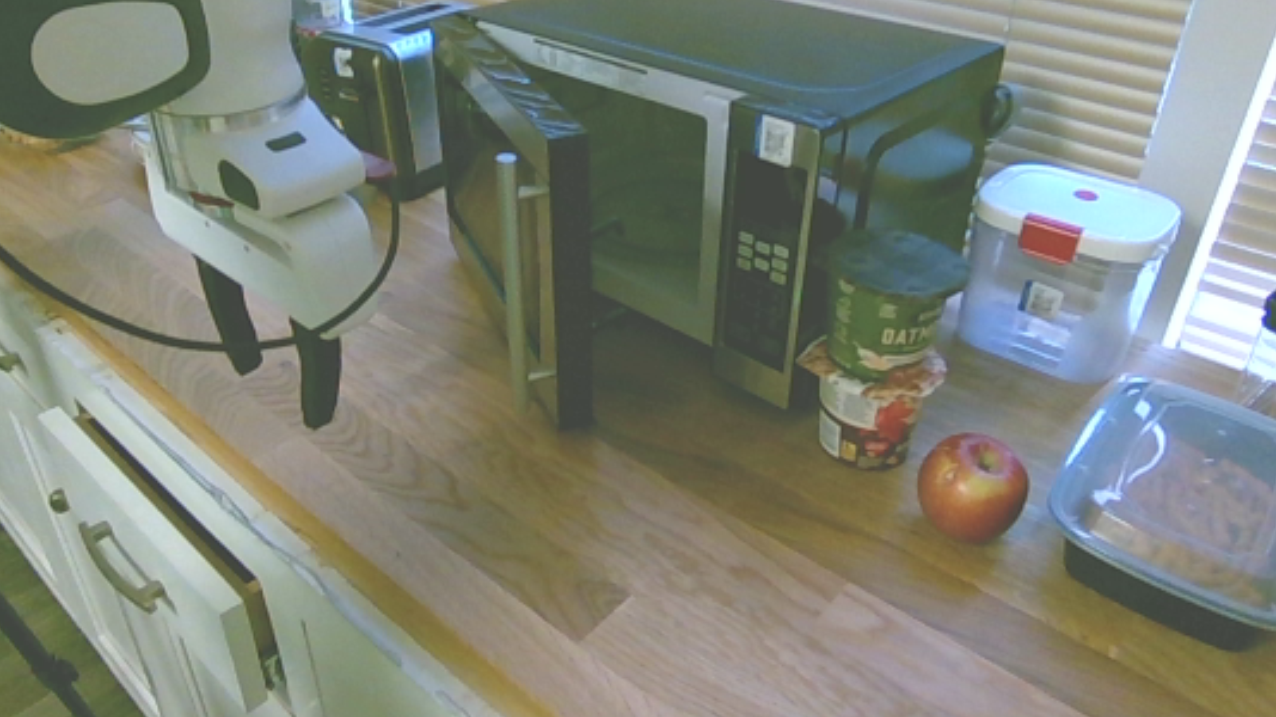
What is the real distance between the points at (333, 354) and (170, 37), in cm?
22.3
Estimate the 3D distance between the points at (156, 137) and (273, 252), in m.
0.09
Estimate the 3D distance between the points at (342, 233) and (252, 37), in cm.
11.2
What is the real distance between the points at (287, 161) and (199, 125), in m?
0.05
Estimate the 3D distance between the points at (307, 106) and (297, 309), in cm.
11.7
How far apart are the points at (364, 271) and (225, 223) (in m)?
0.10
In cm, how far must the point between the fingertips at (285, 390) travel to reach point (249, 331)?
5.0
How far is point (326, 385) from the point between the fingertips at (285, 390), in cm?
6.0
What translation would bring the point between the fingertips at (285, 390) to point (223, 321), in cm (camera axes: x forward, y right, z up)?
-0.6, -4.0, 4.8
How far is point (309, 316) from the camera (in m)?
0.54
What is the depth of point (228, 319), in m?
0.65
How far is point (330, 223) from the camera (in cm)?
51.8
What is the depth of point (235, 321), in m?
0.65
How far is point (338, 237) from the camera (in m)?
0.52
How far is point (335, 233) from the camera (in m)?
0.52
